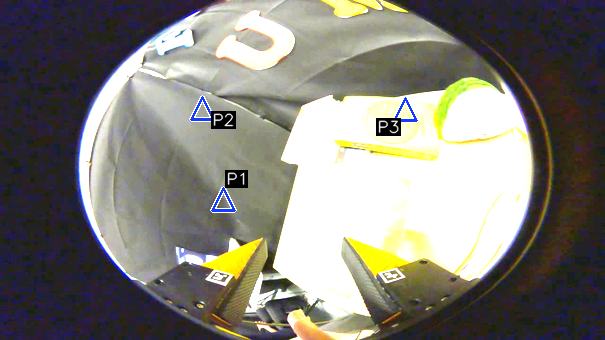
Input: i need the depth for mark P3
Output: 29.9 centimeters
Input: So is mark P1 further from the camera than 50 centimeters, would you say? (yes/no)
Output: Yes
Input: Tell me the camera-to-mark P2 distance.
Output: 63.0 centimeters
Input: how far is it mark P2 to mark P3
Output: 93.5 centimeters
